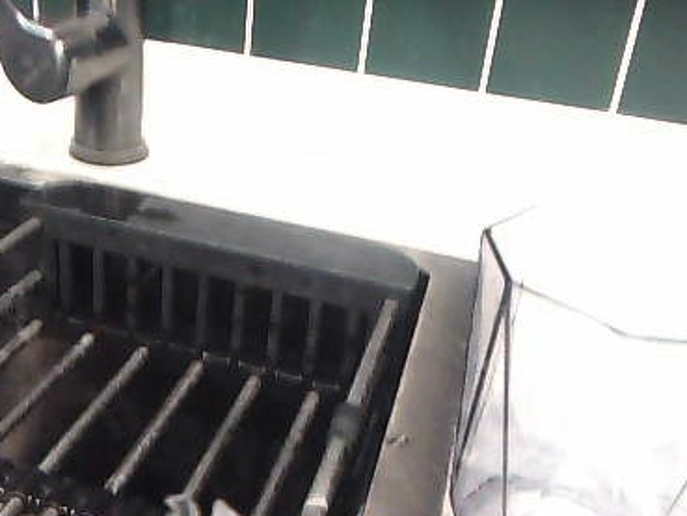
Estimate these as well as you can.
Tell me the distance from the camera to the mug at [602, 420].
The mug at [602, 420] sits about 21.4cm away.
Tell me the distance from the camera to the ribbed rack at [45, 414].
The ribbed rack at [45, 414] sits about 39.9cm away.
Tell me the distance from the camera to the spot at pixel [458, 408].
The spot at pixel [458, 408] sits about 32.6cm away.
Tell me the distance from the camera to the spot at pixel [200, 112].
The spot at pixel [200, 112] sits about 56.4cm away.
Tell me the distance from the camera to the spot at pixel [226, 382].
The spot at pixel [226, 382] sits about 43.9cm away.
